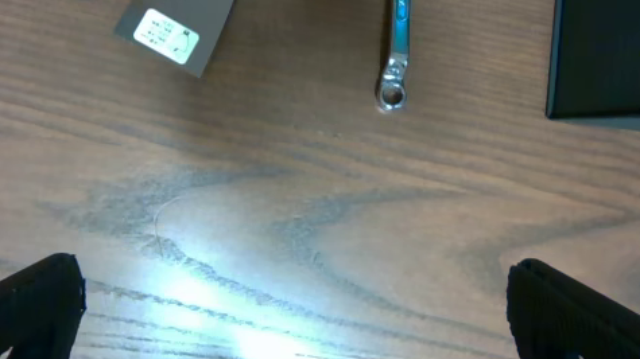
Q: If I pad the canvas so the putty knife at (175, 16) ends up centred, which side needs no padding, left or right?
A: right
Q: If this photo were turned upside down, would the putty knife at (175, 16) show up to the left or right of the wrench at (391, 88)?
A: right
Q: Trimming the image from the bottom edge upward, which of the wrench at (391, 88) or the putty knife at (175, 16) stays visible longer?
A: the putty knife
